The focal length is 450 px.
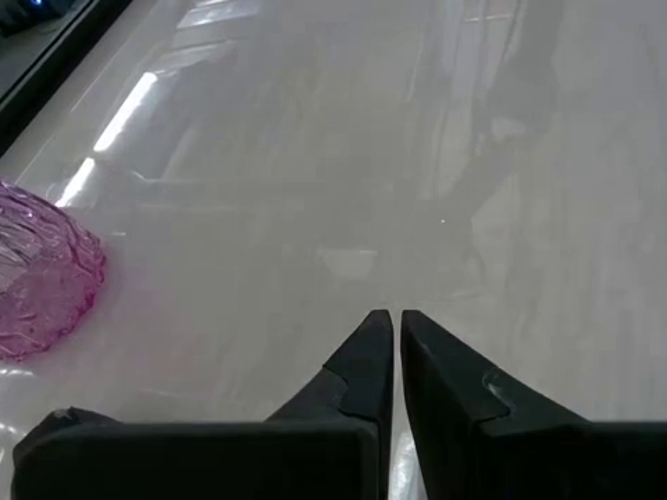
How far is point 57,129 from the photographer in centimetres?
30.7

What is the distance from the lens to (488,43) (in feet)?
0.719

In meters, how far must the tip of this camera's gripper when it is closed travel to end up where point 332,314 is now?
0.059

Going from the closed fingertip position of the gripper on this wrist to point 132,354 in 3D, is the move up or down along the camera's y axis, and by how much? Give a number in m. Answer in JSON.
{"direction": "down", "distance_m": 0.023}

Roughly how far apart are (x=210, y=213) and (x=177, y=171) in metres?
0.043

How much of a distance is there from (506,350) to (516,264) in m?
0.031

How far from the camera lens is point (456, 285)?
156 millimetres

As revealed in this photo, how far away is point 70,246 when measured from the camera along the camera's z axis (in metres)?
0.193

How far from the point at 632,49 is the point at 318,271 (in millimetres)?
166

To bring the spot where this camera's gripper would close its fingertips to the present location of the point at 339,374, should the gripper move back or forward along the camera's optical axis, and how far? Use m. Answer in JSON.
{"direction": "back", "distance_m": 0.037}

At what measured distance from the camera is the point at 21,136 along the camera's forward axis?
1.022ft

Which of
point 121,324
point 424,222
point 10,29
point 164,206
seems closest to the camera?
point 424,222

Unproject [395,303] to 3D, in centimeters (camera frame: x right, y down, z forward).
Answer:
(2.2, 1.9, 16.0)

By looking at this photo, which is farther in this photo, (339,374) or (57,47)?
(57,47)

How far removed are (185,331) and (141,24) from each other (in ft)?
0.947

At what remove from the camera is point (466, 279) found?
0.512ft

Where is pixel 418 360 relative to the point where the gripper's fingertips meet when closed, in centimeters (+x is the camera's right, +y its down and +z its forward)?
(0.1, 0.0, -2.7)

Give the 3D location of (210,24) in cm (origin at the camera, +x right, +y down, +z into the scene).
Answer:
(-8.7, -16.0, 32.2)

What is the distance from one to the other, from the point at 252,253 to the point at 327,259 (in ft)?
0.116

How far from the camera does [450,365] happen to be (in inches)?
2.91

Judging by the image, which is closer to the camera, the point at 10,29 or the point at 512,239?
the point at 512,239

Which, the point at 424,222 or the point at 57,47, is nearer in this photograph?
the point at 424,222

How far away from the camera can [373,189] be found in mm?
192

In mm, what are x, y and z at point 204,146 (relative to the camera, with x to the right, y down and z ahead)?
(-69, -56, 246)

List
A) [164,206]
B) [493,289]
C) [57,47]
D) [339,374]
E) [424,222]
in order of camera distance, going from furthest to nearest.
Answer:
1. [57,47]
2. [164,206]
3. [424,222]
4. [493,289]
5. [339,374]

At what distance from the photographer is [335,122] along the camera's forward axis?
8.77 inches
